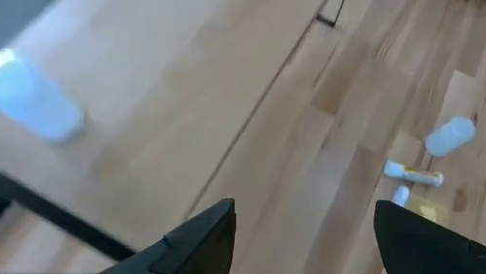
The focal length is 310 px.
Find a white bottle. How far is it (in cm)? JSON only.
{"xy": [12, 84], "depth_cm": 17.4}
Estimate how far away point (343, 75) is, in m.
0.45
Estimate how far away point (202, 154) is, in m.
0.23
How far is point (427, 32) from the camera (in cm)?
49.7
